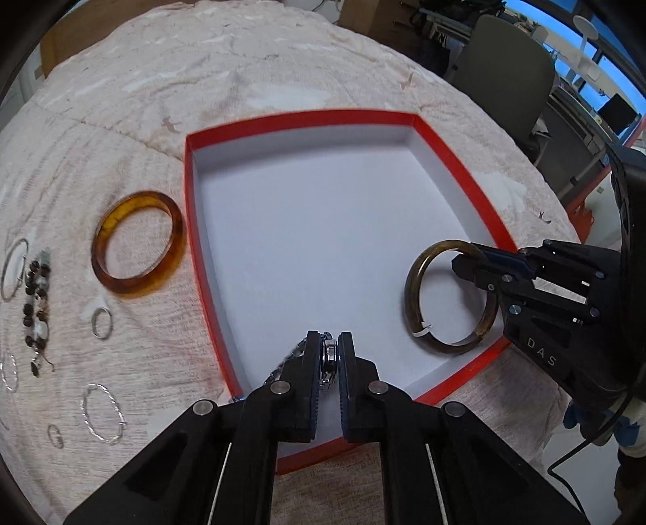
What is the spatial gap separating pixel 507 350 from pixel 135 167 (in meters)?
0.343

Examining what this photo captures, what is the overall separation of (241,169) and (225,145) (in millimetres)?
24

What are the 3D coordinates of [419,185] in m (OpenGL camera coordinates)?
(0.082, 0.080, -0.202)

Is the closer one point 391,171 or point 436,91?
point 391,171

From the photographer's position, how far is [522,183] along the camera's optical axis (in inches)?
9.71

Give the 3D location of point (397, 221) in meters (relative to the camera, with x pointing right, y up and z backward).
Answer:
(0.052, 0.041, -0.181)

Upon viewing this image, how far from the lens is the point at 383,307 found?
153 mm

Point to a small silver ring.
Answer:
(101, 322)

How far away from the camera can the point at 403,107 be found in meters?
0.272

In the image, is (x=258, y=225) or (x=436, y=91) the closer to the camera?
(x=258, y=225)

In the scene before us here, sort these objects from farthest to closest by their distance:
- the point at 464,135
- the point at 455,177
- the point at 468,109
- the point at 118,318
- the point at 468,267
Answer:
the point at 468,109, the point at 464,135, the point at 455,177, the point at 468,267, the point at 118,318

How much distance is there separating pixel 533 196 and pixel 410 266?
0.256 m

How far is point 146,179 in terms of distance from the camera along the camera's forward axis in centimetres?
14.9

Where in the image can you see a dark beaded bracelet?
(37, 299)

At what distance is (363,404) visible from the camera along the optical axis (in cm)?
6.9

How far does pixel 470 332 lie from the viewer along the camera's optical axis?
0.510ft

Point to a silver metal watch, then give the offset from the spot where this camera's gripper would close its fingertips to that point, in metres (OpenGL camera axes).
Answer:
[329, 359], offset (0.001, -0.001, 0.027)

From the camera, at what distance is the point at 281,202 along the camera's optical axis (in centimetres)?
16.7

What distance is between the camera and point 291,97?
0.230 metres

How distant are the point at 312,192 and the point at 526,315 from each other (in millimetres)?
159
